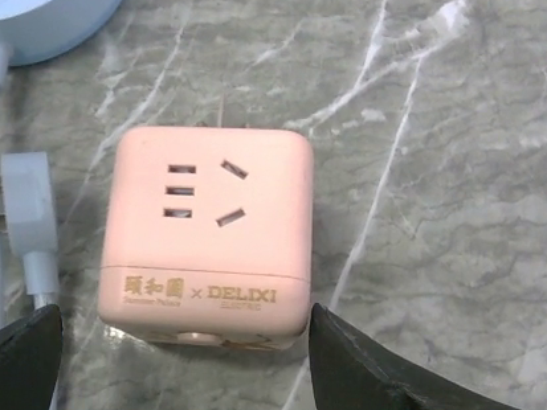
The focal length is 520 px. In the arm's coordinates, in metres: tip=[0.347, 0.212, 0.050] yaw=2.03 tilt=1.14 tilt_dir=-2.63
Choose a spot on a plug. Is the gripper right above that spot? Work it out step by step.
Plug: at (207, 263)
Where the gripper would land: (181, 322)
Error right in the picture ≈ 0.010 m
Error up in the picture ≈ 0.013 m
Picture right, in the arm's axes = (cos(yaw), sin(yaw)) = (cos(2.03), sin(2.03)) = (-0.443, 0.896)
Picture up, in the arm's axes = (-sin(yaw), cos(yaw)) = (-0.896, -0.443)
Move = error right · picture right + error up · picture up = 0.010 · (-0.443, 0.896) + 0.013 · (-0.896, -0.443) = (-0.016, 0.003) m
Goal = tip + move = (0.347, 0.212) + (-0.016, 0.003) = (0.331, 0.215) m
Length of the move = √((-0.016)² + 0.003²) = 0.016 m
Lined up (within 0.02 m)? 0.016 < 0.02, so yes
